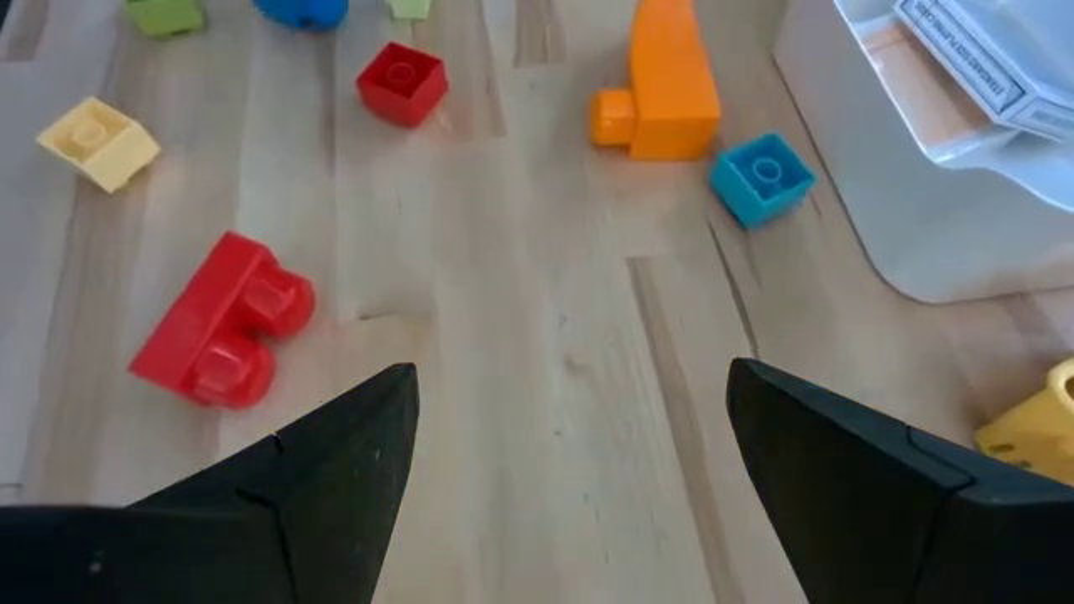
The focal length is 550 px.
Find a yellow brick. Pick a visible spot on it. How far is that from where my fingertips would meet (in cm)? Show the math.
Where the fingertips would meet: pixel (587, 392), depth ≈ 10.9 cm
Yellow brick: pixel (94, 136), depth ≈ 25.1 cm
Forward = object depth − fingertip depth = 25.1 − 10.9 = 14.2 cm
Right of the fingertips ≈ -21.4 cm
Down from the fingertips ≈ -9.4 cm
Straight-line distance = √(forward² + right² + down²) = √(14.2² + (-21.4)² + (-9.4)²) = 27.3 cm
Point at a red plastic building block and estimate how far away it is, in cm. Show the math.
Position in the image: (203, 358)
Opposite edges: (185, 395), (278, 265)
Size in pixels = √((278 − 185)² + (395 − 265)²) = 160 px
Real size ≈ 5.8 cm
Depth = focal length × real size / size in pixels = 550 × 5.8 / 160 = 19.9 cm
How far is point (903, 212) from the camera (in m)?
0.224
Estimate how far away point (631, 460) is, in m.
0.212
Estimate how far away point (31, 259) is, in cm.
24.5
